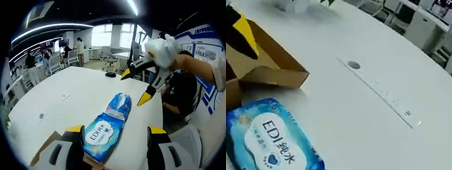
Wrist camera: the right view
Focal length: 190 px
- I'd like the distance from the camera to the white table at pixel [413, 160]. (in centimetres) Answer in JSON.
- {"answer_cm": 35.6}
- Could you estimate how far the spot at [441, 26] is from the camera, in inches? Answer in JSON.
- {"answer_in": 104.8}
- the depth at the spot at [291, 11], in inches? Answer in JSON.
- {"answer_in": 30.4}
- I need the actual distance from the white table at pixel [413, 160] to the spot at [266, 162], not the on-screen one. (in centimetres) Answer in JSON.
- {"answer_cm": 30.2}
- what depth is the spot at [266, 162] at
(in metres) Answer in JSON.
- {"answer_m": 0.221}
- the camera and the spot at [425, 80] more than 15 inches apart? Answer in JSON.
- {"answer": true}
